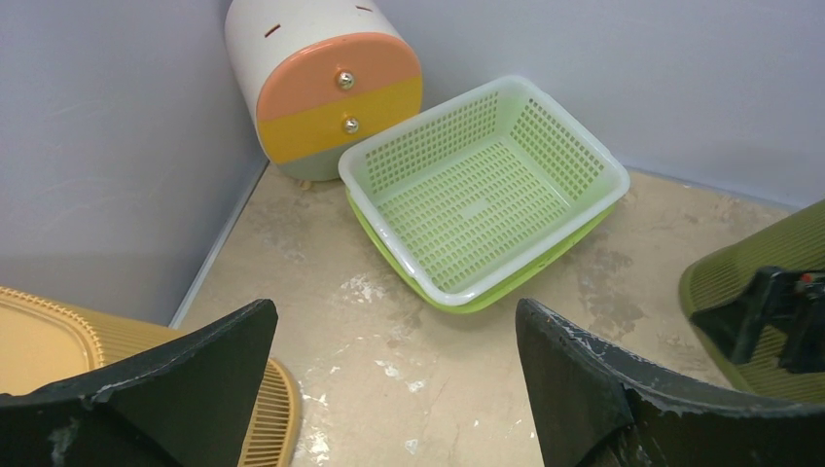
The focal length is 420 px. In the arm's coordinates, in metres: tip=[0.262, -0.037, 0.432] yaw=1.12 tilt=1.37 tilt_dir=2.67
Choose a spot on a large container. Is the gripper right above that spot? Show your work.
Large container: at (325, 62)
Where the gripper would land: (383, 429)
Offset right in the image ≈ -0.083 m
Offset up in the image ≈ 0.351 m
Image right, in the arm's axes = (cos(yaw), sin(yaw)) = (cos(1.12), sin(1.12)) = (0.436, 0.900)
Image up, in the arm's axes = (-sin(yaw), cos(yaw)) = (-0.900, 0.436)
Move = offset right * image right + offset up * image up = -0.083 * (0.436, 0.900) + 0.351 * (-0.900, 0.436) = (-0.352, 0.078) m
Target = tip + move = (0.262, -0.037) + (-0.352, 0.078) = (-0.090, 0.041) m
Length of the move = sqrt((-0.352)^2 + 0.078^2) = 0.361 m
Lined up (within 0.02 m)? 0.361 >= 0.02, so no
